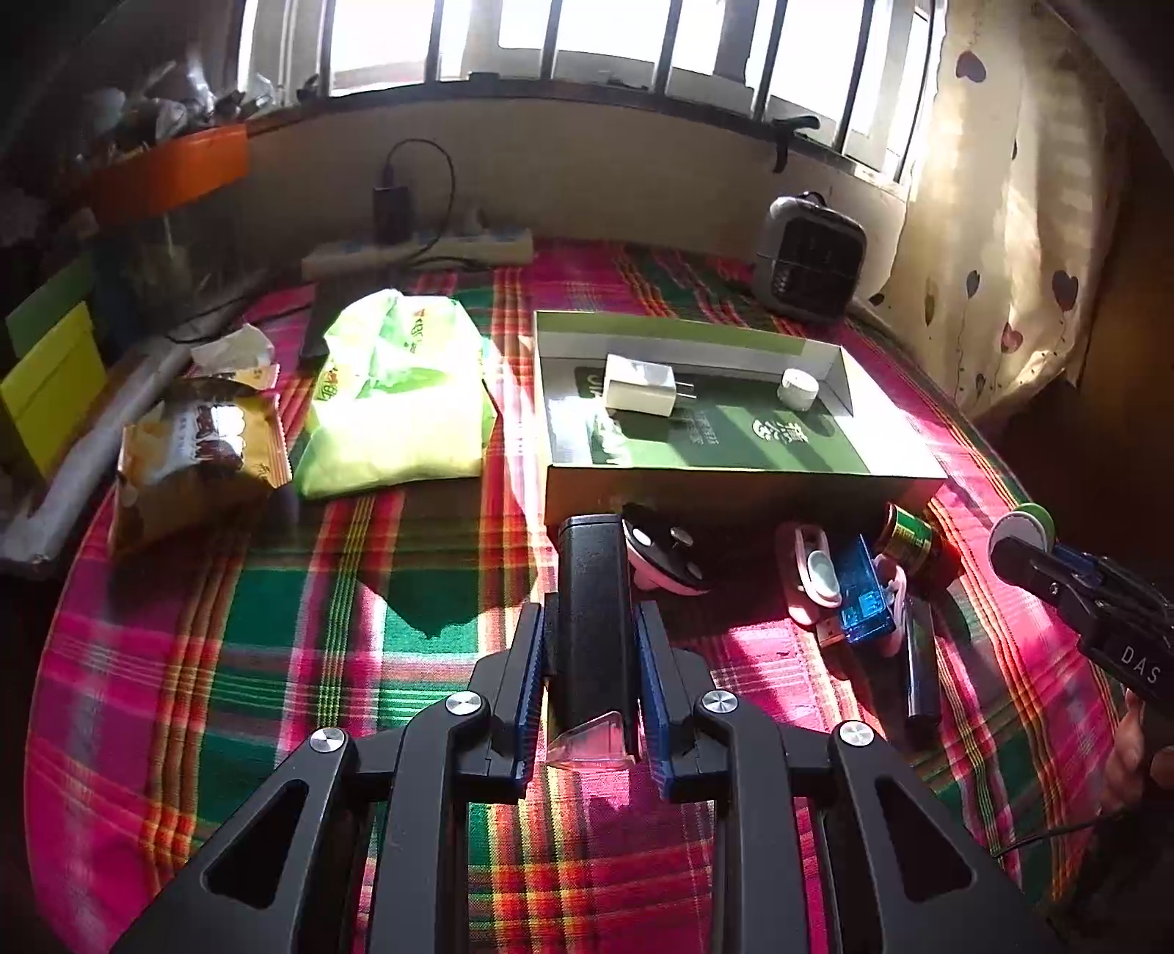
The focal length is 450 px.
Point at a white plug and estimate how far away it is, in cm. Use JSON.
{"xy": [640, 386], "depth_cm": 24.8}
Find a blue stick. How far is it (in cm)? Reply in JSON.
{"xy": [866, 591], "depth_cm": 16.1}
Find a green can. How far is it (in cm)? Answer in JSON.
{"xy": [910, 534], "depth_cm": 18.2}
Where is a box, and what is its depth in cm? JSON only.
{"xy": [742, 485], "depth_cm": 19.0}
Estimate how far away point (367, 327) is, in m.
0.229
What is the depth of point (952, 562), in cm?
17.8
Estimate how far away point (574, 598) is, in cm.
11.1
